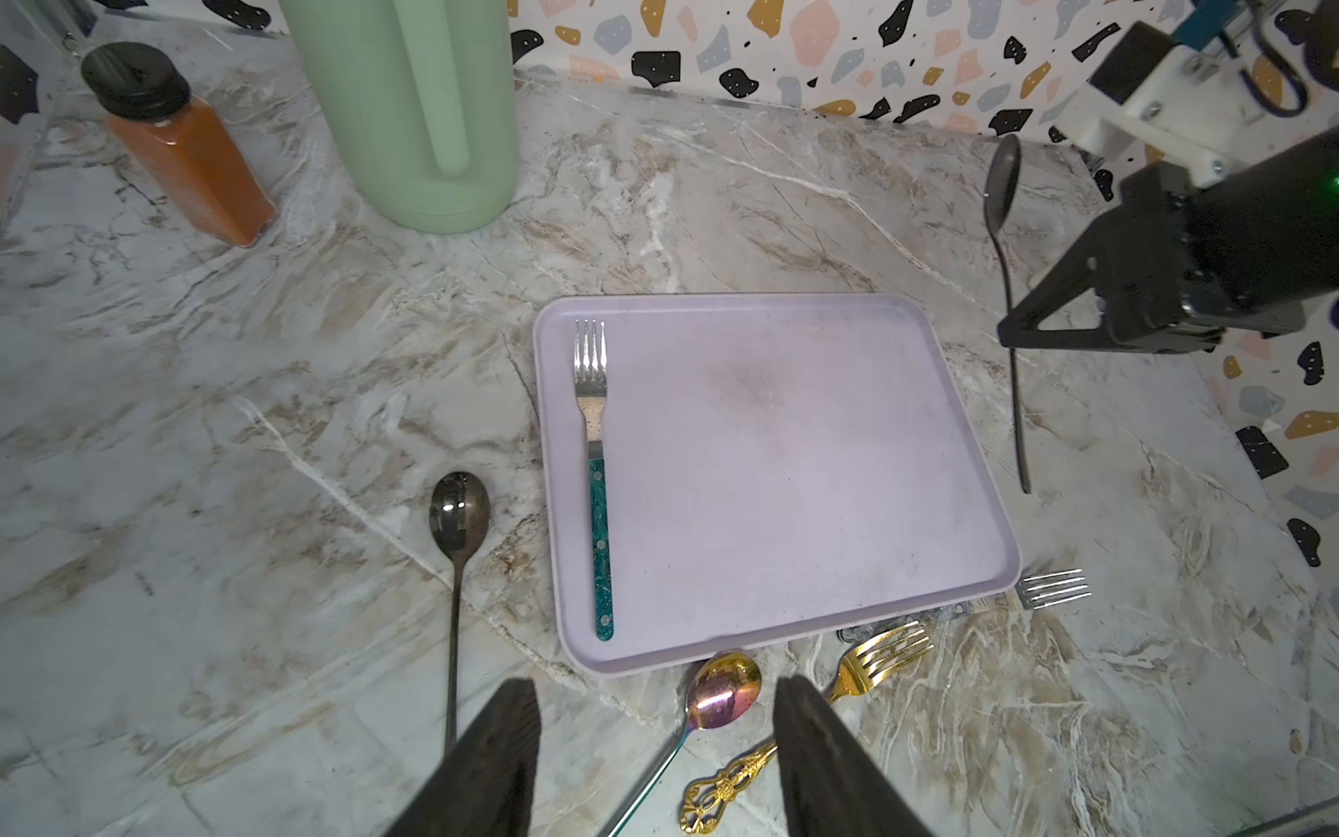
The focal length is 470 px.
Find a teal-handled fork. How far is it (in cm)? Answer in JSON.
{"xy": [588, 358], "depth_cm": 36.7}
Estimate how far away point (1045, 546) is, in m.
0.411
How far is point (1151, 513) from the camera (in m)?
0.452
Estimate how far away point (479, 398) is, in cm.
34.5
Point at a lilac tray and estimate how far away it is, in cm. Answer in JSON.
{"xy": [806, 510], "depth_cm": 36.9}
